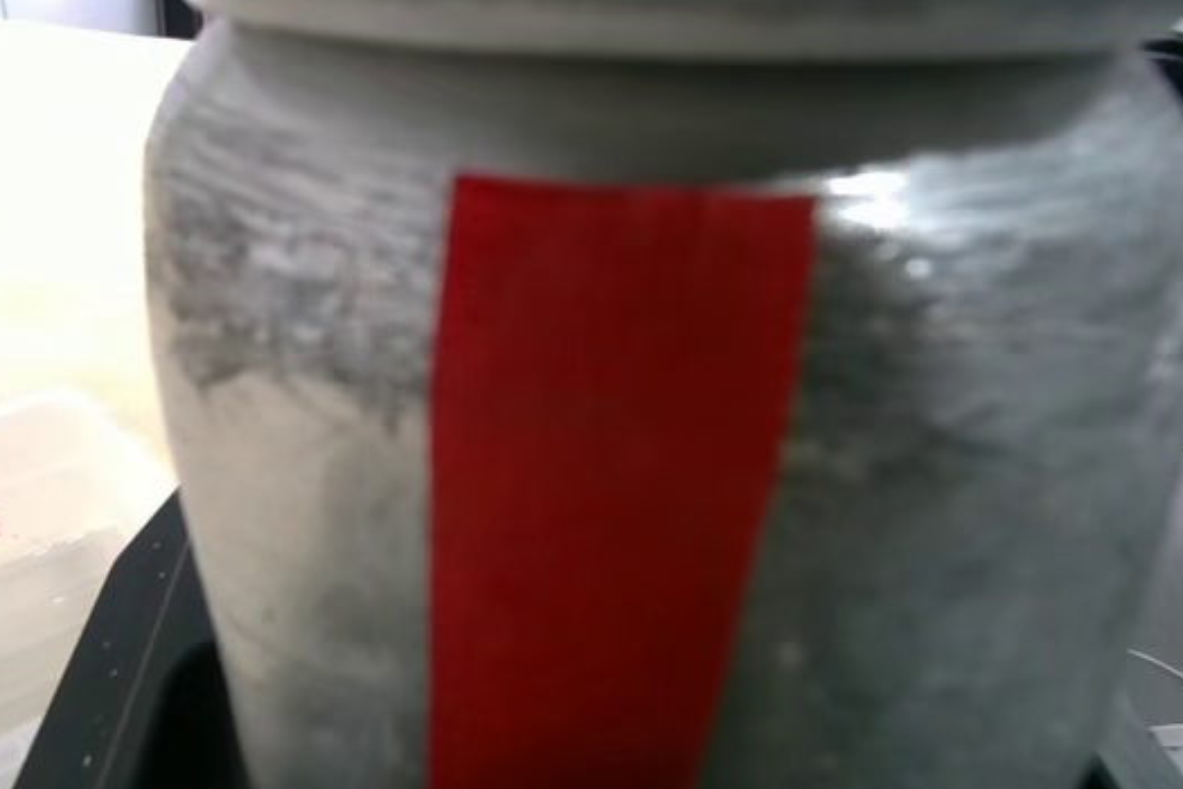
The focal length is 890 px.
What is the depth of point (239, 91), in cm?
5.9
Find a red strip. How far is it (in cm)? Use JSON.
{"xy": [616, 521], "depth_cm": 5.4}
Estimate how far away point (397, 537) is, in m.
0.056
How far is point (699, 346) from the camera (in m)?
0.052
